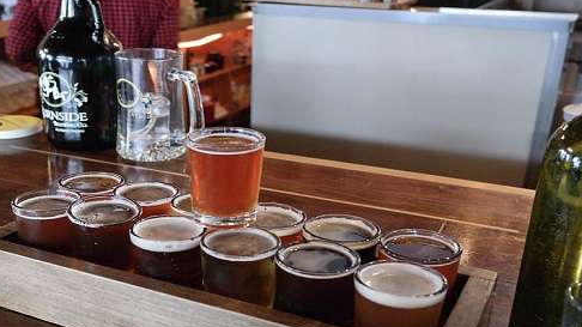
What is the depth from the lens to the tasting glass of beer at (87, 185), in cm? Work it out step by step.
Edges: (58, 183), (123, 183)
Physical size across the line of sight ≈ 10.0 cm
Apparent size = 123 - 58 = 65 px
Focal length ≈ 660 px
Depth = focal length * physical size / apparent size = 660 * 10.0 / 65 = 101.5 cm
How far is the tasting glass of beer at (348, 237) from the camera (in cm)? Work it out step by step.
Edges: (306, 220), (376, 250)
Physical size across the line of sight ≈ 9.3 cm
Apparent size = sqrt((376 - 306)^2 + (250 - 220)^2) = 76 px
Depth = focal length * physical size / apparent size = 660 * 9.3 / 76 = 80.8 cm
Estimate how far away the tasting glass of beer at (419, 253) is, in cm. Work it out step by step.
Edges: (379, 240), (458, 272)
Physical size across the line of sight ≈ 9.5 cm
Apparent size = sqrt((458 - 379)^2 + (272 - 240)^2) = 85 px
Depth = focal length * physical size / apparent size = 660 * 9.5 / 85 = 73.8 cm
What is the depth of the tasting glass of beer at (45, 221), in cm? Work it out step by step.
Edges: (12, 200), (77, 199)
Physical size across the line of sight ≈ 8.4 cm
Apparent size = sqrt((77 - 12)^2 + (200 - 199)^2) = 65 px
Depth = focal length * physical size / apparent size = 660 * 8.4 / 65 = 85.3 cm
